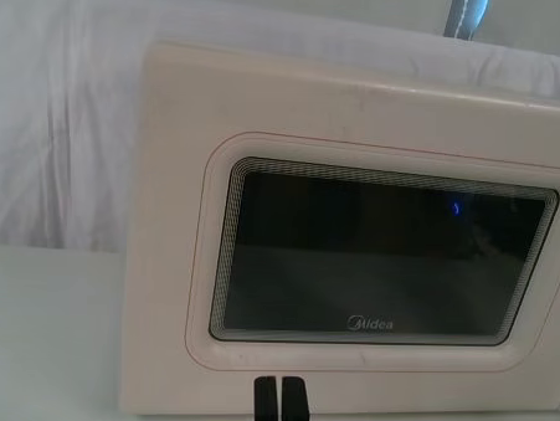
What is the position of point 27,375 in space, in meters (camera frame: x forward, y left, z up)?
(0.358, 0.191, -0.126)

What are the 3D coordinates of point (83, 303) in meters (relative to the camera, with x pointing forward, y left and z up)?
(0.460, 0.189, -0.090)

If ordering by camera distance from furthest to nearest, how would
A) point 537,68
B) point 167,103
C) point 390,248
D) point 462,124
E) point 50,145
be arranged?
point 537,68 > point 50,145 > point 390,248 > point 462,124 > point 167,103

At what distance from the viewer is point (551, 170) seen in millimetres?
327

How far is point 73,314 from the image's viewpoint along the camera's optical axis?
17.40 inches

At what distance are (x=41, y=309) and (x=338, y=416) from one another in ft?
0.919

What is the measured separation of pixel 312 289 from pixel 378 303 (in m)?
0.051

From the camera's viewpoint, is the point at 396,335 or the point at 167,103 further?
the point at 396,335

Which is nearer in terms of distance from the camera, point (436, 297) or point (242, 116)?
point (242, 116)

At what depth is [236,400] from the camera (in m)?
0.333

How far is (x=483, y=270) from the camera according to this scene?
35.3 centimetres

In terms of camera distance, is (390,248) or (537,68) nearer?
(390,248)

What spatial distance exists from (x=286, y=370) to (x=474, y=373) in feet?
0.495

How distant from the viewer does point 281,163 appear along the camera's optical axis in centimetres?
28.1

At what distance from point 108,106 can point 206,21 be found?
15.5cm

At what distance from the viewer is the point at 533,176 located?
32.6cm

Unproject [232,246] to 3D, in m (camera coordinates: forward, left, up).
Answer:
(0.296, 0.029, -0.022)

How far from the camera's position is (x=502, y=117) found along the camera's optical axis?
0.305 m

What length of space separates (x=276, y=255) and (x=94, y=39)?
0.400 meters

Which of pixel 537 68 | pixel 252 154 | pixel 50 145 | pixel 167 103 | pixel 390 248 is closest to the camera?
pixel 167 103

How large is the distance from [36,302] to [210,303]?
0.780 ft

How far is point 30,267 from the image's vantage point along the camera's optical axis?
0.506 meters

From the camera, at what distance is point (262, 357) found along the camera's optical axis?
1.073 ft
